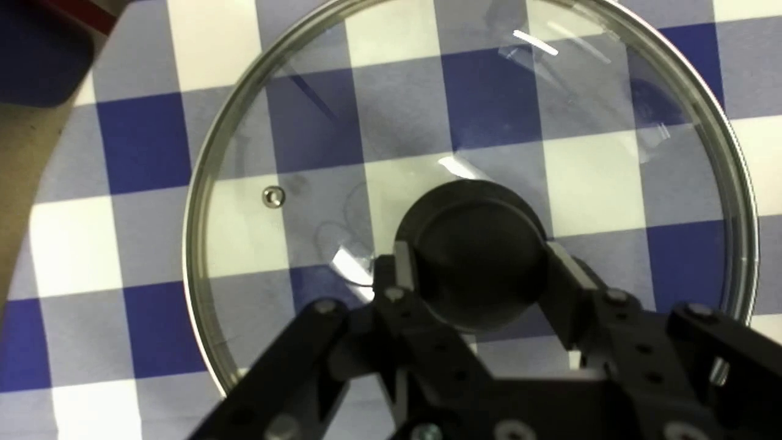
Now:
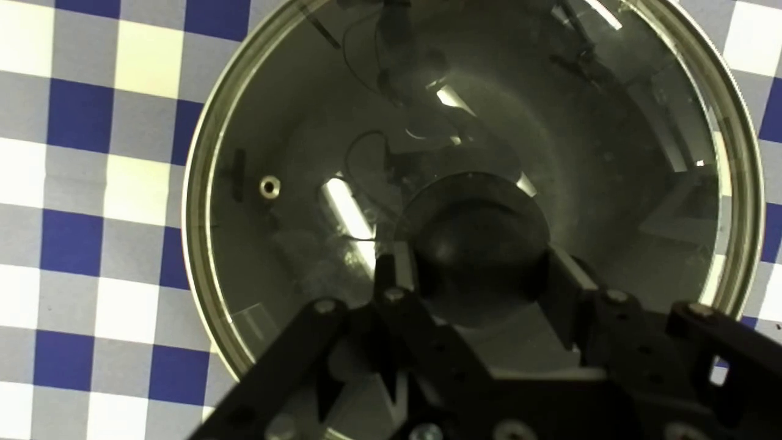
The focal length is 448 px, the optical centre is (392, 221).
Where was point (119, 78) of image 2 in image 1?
[557, 221]
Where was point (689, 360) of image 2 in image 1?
on the gripper
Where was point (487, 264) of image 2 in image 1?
moved
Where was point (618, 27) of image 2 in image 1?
out of view
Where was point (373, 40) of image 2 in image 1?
out of view
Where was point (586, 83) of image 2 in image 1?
out of view
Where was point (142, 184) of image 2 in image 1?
hidden
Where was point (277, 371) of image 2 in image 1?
on the gripper
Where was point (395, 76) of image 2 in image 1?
out of view
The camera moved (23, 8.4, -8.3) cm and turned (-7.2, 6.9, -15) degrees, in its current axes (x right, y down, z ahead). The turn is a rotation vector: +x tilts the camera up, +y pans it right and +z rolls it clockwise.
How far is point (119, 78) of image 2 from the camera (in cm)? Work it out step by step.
Same point in image 1: (557, 221)
Lens distortion: small
With the camera's turn undone = (557, 221) rotated by (7.2, -6.9, 15) degrees = (501, 201)
Parallax in x = 501 - 119 = 382 px
Pixels from centre = 501 - 392 = 109 px
Depth = (focal length * move right - pixels from centre * move ahead) / parallax = (448 * 23 - 109 * (-8.3)) / 382 = (10304 - (-904.7)) / 382 = 11208.7 / 382 = 29.3 cm
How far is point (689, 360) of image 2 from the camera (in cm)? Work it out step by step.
Same point in image 1: it moves with the camera, so can't triangulate
Depth by eye: about 11.5 cm
